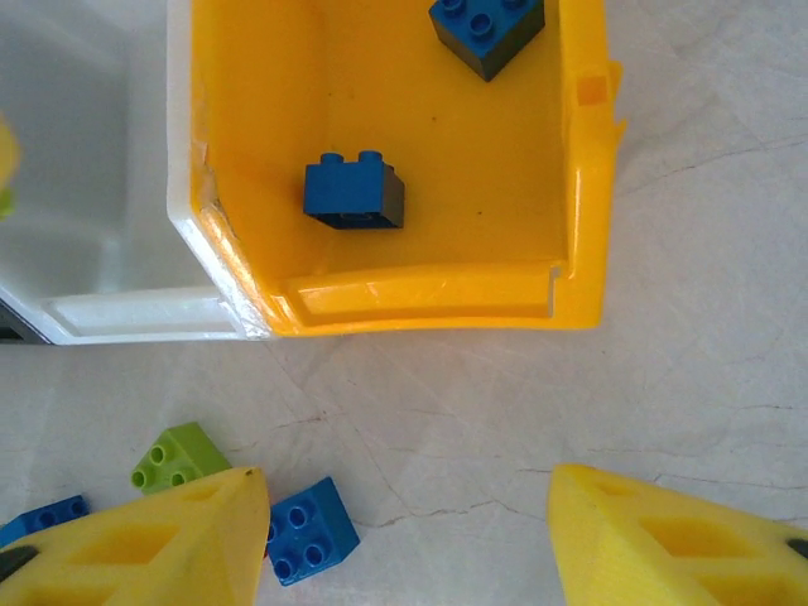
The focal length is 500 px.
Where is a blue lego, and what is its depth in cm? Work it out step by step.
Position in the image: (349, 195)
Edge pixels: (306, 190), (404, 190)
Apparent size = 404 - 306 = 98 px
Actual size ≈ 3.9 cm
Distance from the camera = focal length × actual size / apparent size = 500 × 3.9 / 98 = 19.9 cm
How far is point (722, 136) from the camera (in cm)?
17.7
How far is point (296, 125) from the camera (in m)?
0.191
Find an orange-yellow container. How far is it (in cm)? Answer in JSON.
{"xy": [503, 163], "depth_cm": 19.8}
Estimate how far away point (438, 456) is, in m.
0.204
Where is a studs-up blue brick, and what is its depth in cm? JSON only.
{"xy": [486, 32], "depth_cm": 18.0}
